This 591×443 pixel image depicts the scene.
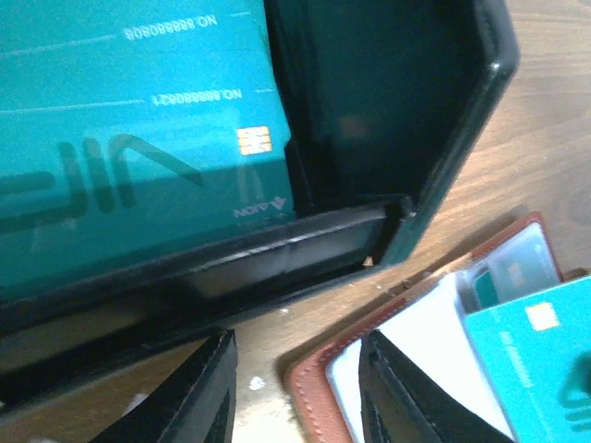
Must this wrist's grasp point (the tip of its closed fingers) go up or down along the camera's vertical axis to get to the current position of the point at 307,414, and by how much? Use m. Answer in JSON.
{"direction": "down", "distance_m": 0.032}

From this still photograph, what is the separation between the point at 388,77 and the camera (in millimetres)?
88

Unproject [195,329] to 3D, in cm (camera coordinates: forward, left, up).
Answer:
(8.8, 2.4, -2.5)

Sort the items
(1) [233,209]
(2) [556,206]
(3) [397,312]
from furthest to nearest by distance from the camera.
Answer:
(2) [556,206], (3) [397,312], (1) [233,209]

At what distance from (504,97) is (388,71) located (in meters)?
0.151

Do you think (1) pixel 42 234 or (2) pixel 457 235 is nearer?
(1) pixel 42 234

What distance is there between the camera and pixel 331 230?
0.270 ft

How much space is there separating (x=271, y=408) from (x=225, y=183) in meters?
0.076

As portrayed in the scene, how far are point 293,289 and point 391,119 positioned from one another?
0.166 ft

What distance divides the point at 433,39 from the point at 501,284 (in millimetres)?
126

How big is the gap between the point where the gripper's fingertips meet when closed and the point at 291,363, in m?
0.033

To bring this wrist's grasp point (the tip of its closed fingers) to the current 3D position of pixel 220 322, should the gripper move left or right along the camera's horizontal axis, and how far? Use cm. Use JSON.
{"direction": "left", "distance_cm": 1.9}

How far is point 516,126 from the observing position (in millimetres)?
201

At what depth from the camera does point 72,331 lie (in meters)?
0.065

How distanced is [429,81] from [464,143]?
0.050ft

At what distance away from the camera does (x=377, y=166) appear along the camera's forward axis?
97 mm

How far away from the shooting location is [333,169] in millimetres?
114

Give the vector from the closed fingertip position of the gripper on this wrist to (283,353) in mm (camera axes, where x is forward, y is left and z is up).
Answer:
(29, 5, -10)

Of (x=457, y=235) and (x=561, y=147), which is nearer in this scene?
(x=457, y=235)

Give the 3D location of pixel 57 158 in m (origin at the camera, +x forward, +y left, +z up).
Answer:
(0.089, 0.059, 0.017)

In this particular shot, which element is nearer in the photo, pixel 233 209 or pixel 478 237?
pixel 233 209

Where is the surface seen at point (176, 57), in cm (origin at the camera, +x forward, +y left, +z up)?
(10.5, 3.4, 4.9)

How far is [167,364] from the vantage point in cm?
10.8

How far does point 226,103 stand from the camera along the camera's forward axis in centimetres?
11.0

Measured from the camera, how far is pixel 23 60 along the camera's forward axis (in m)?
0.089

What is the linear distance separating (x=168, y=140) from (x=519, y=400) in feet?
0.542

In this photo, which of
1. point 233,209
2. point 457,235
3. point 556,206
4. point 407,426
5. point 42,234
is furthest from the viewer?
point 556,206
